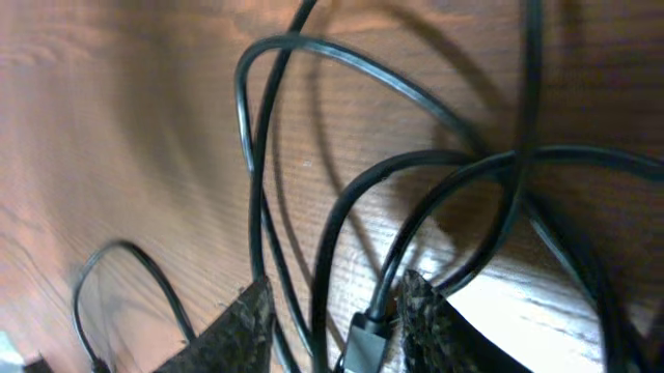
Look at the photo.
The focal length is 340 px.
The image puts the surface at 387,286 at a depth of 0.11 metres.
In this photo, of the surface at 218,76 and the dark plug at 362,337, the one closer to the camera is the dark plug at 362,337.
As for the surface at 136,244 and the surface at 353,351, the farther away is the surface at 136,244.
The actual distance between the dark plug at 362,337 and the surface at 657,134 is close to 0.10 metres.
